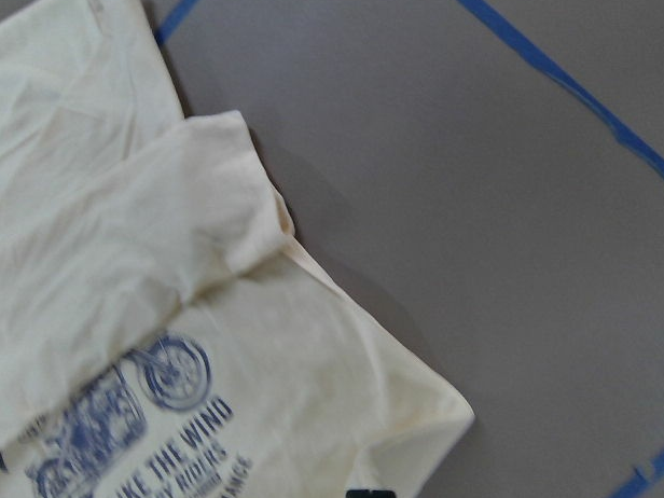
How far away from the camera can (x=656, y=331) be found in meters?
0.28

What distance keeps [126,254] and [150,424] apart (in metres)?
0.12

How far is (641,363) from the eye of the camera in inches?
11.08

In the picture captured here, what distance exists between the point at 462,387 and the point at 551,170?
13.7 centimetres

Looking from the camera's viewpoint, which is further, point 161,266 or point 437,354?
point 161,266

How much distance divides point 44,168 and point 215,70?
13.9 centimetres

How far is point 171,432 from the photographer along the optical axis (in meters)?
0.33

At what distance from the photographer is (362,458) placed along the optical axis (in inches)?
12.25

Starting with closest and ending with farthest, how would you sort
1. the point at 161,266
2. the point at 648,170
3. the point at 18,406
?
the point at 648,170, the point at 161,266, the point at 18,406

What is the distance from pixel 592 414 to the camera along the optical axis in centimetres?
28.7

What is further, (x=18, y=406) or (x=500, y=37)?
(x=18, y=406)

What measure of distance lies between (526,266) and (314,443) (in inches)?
6.70

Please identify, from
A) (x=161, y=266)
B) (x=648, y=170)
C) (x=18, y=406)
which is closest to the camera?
(x=648, y=170)

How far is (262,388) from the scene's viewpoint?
12.66 inches

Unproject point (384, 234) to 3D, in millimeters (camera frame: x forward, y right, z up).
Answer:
(307, 32, 9)

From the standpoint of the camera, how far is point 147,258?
0.34m

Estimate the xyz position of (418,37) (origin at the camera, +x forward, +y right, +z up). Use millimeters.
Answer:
(300, 52, 127)

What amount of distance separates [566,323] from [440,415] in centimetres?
9.1

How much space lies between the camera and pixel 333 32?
0.31 metres

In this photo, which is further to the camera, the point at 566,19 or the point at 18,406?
the point at 18,406

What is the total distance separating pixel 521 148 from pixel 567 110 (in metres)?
0.03

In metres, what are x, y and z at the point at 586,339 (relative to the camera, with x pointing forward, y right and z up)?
(0.287, 0.146, -0.052)

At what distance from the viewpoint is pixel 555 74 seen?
286 millimetres
